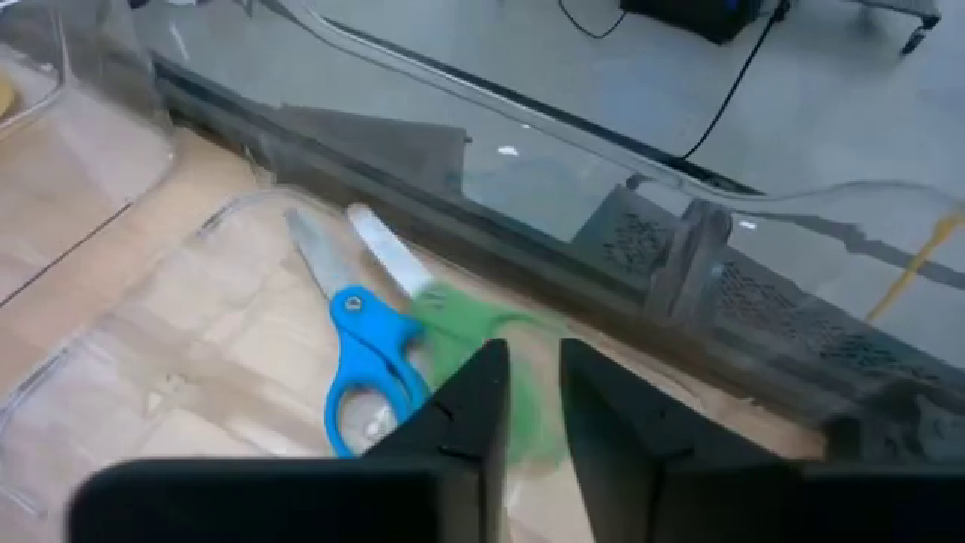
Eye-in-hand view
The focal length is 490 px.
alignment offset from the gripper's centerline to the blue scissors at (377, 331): left: 1.9 inches; down: 1.0 inches
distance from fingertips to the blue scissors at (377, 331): 3.3 inches
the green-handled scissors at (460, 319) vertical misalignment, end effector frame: down: 1.0 inches
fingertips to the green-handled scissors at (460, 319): 3.1 inches
